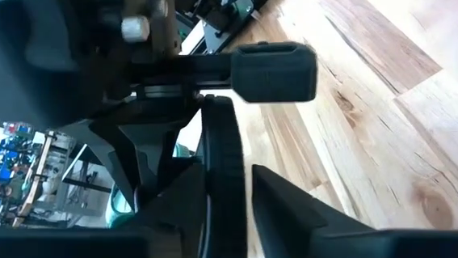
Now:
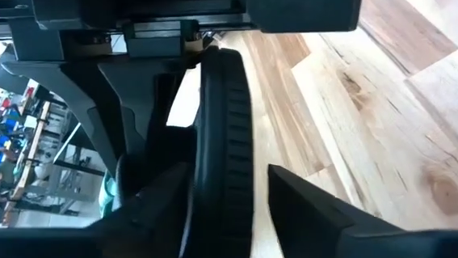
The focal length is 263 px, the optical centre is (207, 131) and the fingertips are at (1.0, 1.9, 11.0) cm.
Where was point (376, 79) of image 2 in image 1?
[368, 98]
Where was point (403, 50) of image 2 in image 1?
[391, 70]
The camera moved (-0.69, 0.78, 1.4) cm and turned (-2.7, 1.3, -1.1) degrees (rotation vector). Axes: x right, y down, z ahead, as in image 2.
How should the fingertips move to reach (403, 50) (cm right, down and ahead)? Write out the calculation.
Match in image 1: (391, 70)
Lens distortion: small
With the camera's turn undone = (391, 70) rotated by (2.7, -1.3, 1.1) degrees = (386, 61)
Disparity in x = 386 − 403 = -17 px
Pixels from centre = 386 − 207 = 179 px
Depth = (focal length × move right − pixels from centre × move ahead) ÷ disparity = (263 × (-0.69) − 179 × 1.4) ÷ (-17) = (-181.47 − 250.6) ÷ (-17) = -432.07 ÷ (-17) = 25.4 cm
Right of the camera ≈ 19.2 cm
Down from the camera ≈ -7.9 cm
From the fingertips = (right, down, depth) − fingertips = (19.2, -7.9, 25.4) − (1.0, 1.9, 11.0) = (18.2, -9.8, 14.4) cm
Between the fingers? no
